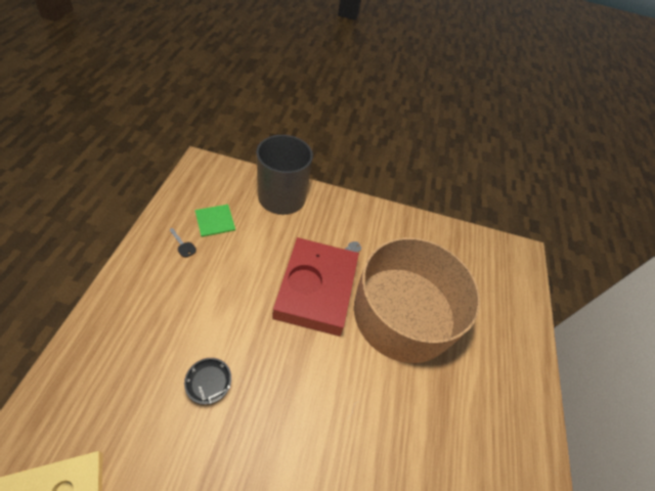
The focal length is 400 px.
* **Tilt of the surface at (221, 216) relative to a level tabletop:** 0 degrees
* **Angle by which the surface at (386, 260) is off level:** 87 degrees
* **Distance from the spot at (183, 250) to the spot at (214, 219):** 0.07 m
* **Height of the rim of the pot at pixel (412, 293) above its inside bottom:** 0.07 m
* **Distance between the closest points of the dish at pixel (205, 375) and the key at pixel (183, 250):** 0.15 m
